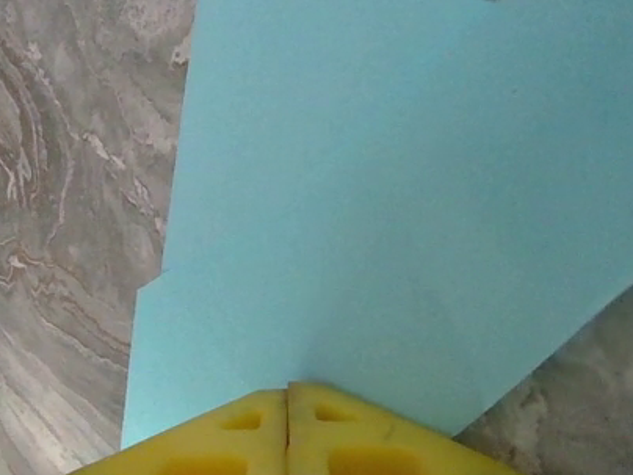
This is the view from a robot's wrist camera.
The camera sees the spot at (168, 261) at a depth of 0.116 m.
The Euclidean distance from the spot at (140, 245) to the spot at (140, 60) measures 0.037 m.
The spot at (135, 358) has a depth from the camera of 0.133 m.
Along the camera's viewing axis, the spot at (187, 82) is 0.101 m out.
